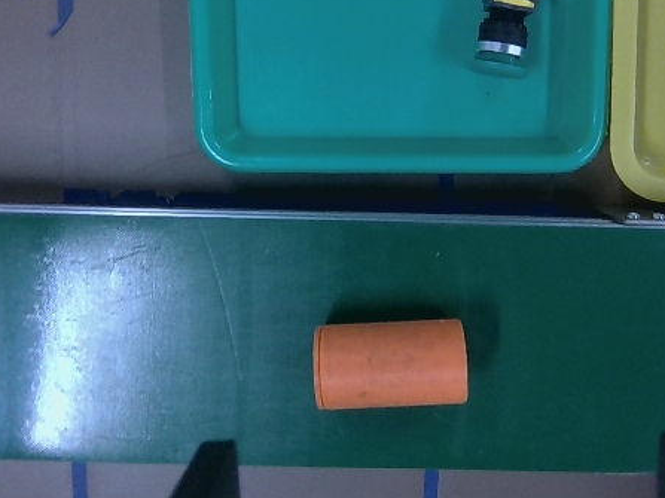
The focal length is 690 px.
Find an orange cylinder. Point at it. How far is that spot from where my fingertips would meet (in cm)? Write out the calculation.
Where the fingertips would meet: pixel (443, 452), depth: about 16.0 cm
Orange cylinder: pixel (408, 363), depth: about 37.0 cm
Forward = object depth - fingertip depth = 37.0 - 16.0 = 21.0 cm
Right of the fingertips: about -0.3 cm
Down from the fingertips: about 2.8 cm
Distance = sqrt(forward^2 + right^2 + down^2) = sqrt(21.0^2 + (-0.3)^2 + 2.8^2) = 21.2 cm
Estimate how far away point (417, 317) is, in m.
0.40
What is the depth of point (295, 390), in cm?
40.3
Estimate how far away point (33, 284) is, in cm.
39.0
